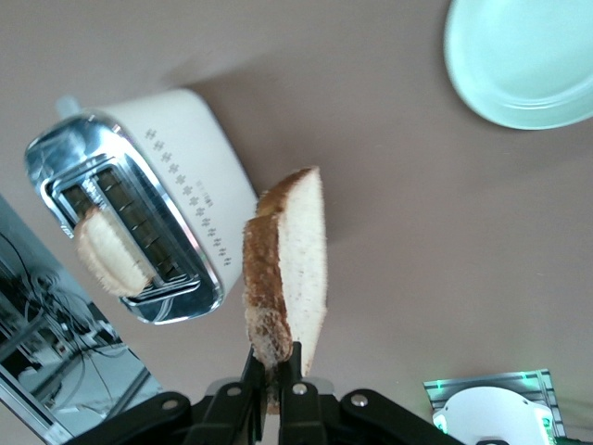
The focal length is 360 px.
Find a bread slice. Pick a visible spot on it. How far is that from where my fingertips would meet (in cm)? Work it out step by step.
Where the fingertips would meet: pixel (276, 362), depth ≈ 16.4 cm
Bread slice: pixel (107, 250), depth ≈ 36.9 cm
Ahead = object depth - fingertip depth = 36.9 - 16.4 = 20.5 cm
Right of the fingertips ≈ -18.7 cm
Down from the fingertips ≈ -3.7 cm
Distance = √(ahead² + right² + down²) = √(20.5² + (-18.7)² + (-3.7)²) = 28.0 cm
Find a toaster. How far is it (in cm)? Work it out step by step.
Position in the image: (151, 159)
Edges: (98, 109), (216, 306)
Size in the image = √((216 - 98)² + (306 - 109)²) = 230 px
Real size ≈ 23.2 cm
Distance from the camera = focal length × real size / size in the image = 360 × 23.2 / 230 = 36.3 cm
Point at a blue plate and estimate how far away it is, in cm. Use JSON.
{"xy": [520, 55], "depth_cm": 37.1}
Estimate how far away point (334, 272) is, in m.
0.563
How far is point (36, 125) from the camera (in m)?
0.566
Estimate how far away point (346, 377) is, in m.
0.666
